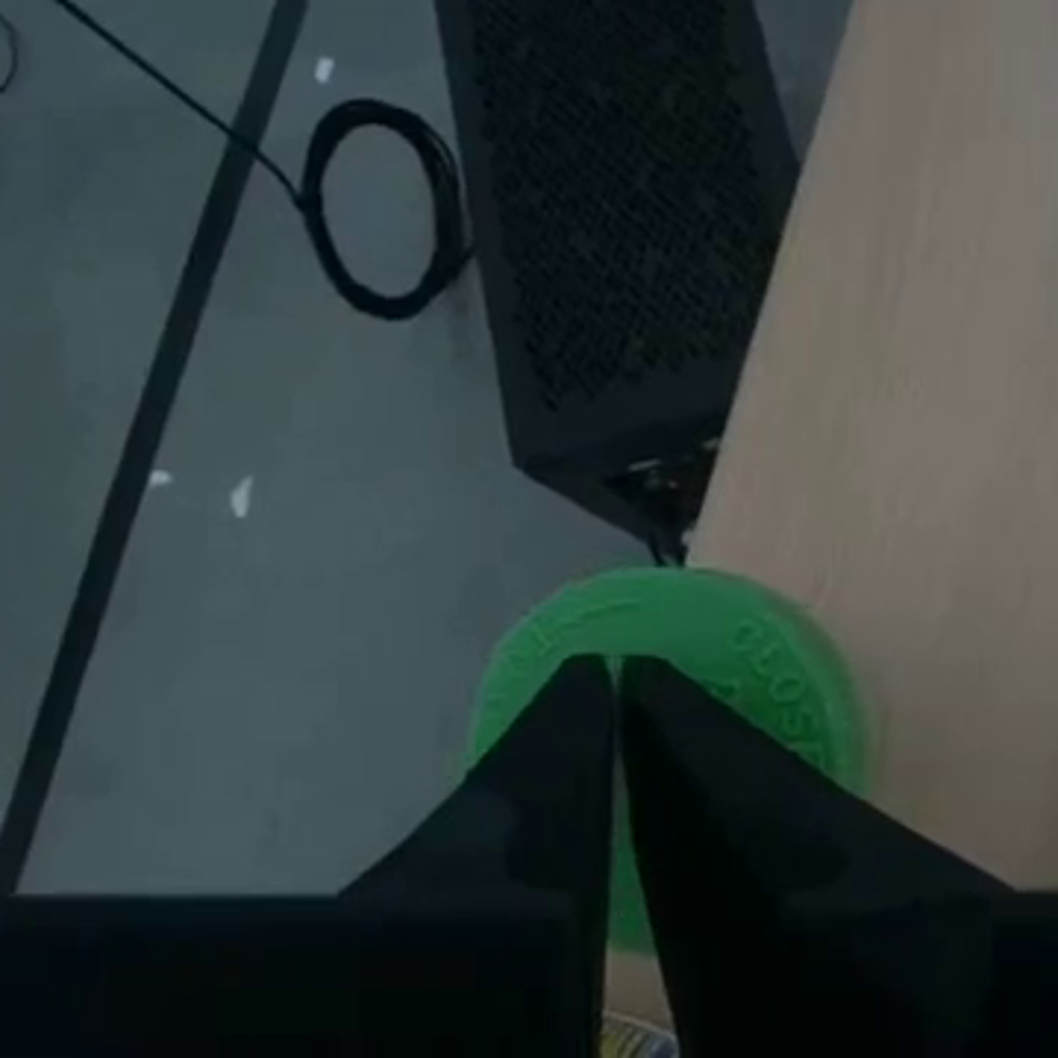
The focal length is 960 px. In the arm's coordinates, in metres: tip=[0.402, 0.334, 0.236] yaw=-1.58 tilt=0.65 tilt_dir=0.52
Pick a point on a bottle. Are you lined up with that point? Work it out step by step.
Bottle: at (783, 683)
Spot straight below the gripper: (743, 714)
Offset right in the picture ~ 0.019 m
Offset up in the picture ~ 0.002 m
Picture right, in the arm's axes = (cos(yaw), sin(yaw)) = (cos(-1.58), sin(-1.58)) = (-0.009, -1.000)
Picture up, in the arm's axes = (-sin(yaw), cos(yaw)) = (1.000, -0.009)
Move = offset right * picture right + offset up * picture up = 0.019 * (-0.009, -1.000) + 0.002 * (1.000, -0.009) = (0.002, -0.019) m
New position = tip + move = (0.402, 0.334) + (0.002, -0.019) = (0.404, 0.315) m
Distance to move = sqrt(0.002**2 + (-0.019)**2) = 0.019 m
Lined up (within 0.02 m)? 0.019 < 0.02, so yes
